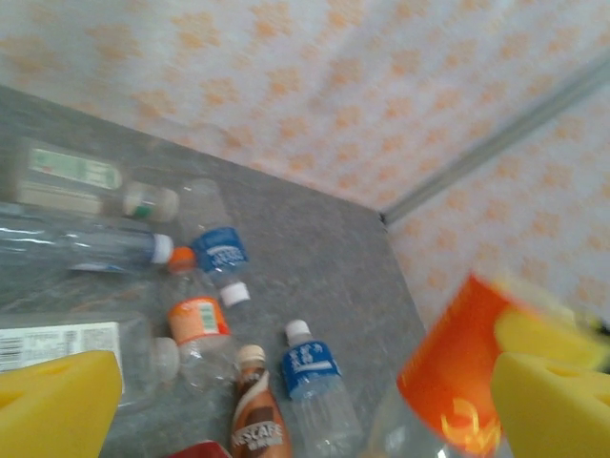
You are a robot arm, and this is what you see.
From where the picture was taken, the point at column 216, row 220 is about 454 mm away.
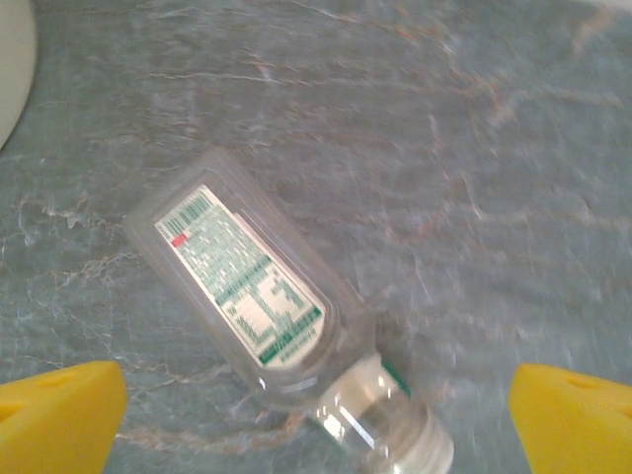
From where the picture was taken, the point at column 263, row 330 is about 146 mm away.
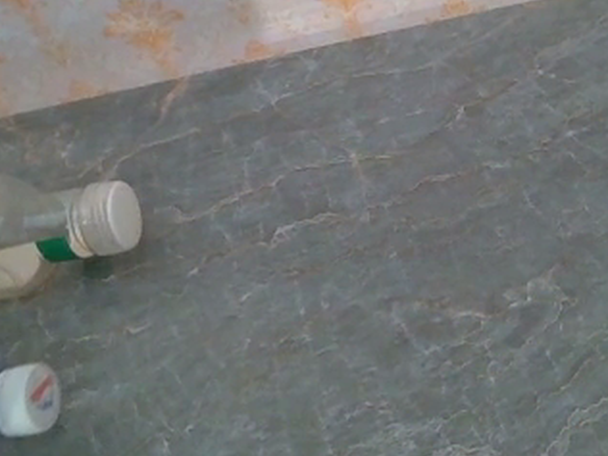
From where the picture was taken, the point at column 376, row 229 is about 405 mm away.
